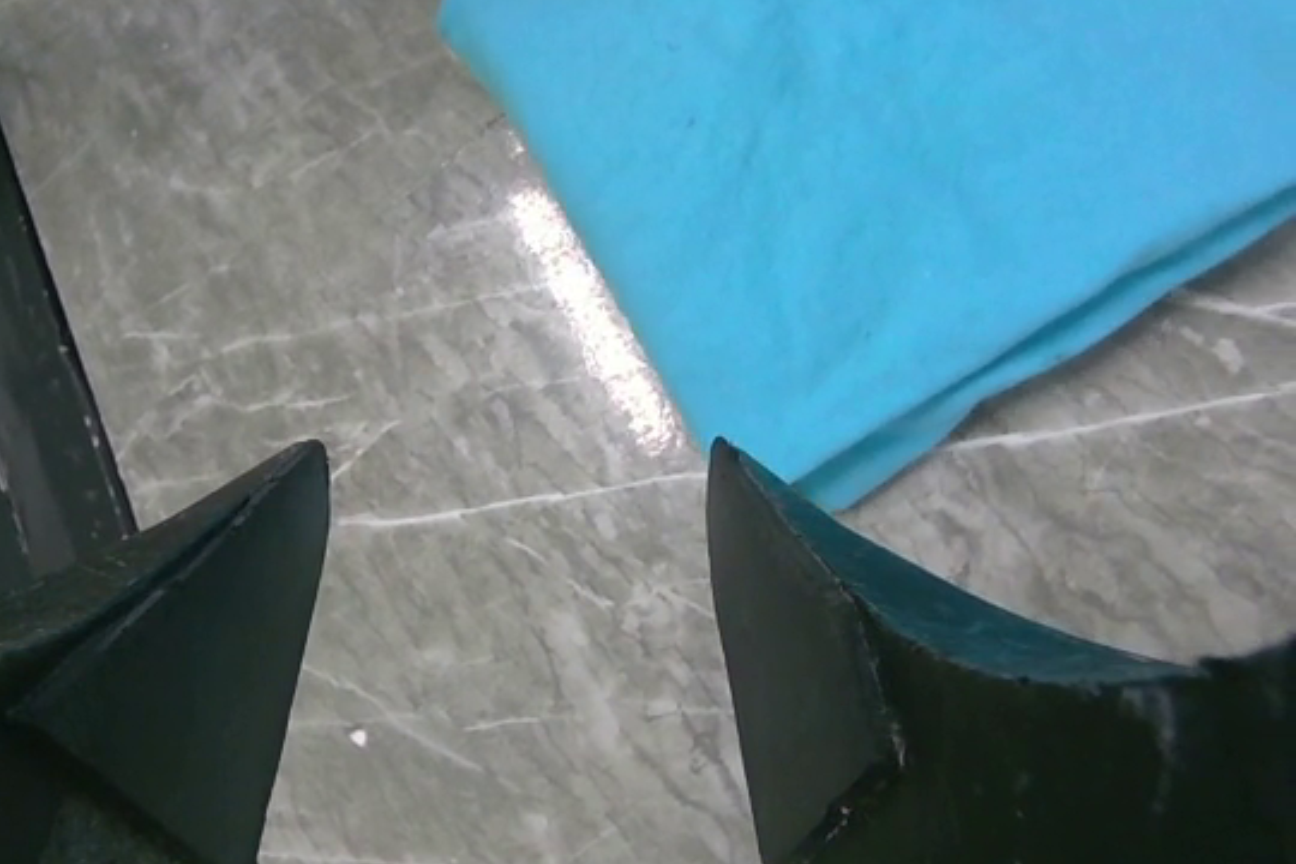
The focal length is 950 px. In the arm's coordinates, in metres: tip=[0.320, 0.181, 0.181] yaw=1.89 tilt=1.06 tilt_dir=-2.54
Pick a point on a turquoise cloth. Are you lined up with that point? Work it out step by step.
Turquoise cloth: pixel (898, 78)
Going straight down, the gripper lands at: (775, 465)
Error right in the image ≈ 0.044 m
Error up in the image ≈ 0.115 m
Image right, in the arm's axes = (cos(yaw), sin(yaw)) = (cos(1.89), sin(1.89)) = (-0.314, 0.949)
Image up, in the arm's axes = (-sin(yaw), cos(yaw)) = (-0.949, -0.314)
Move = error right × image right + error up × image up = 0.044 × (-0.314, 0.949) + 0.115 × (-0.949, -0.314) = (-0.123, 0.006) m
Goal = tip + move = (0.320, 0.181) + (-0.123, 0.006) = (0.197, 0.187) m
Distance to move = √((-0.123)² + 0.006²) = 0.123 m
Lined up (within 0.02 m)? 0.123 ≥ 0.02, so no
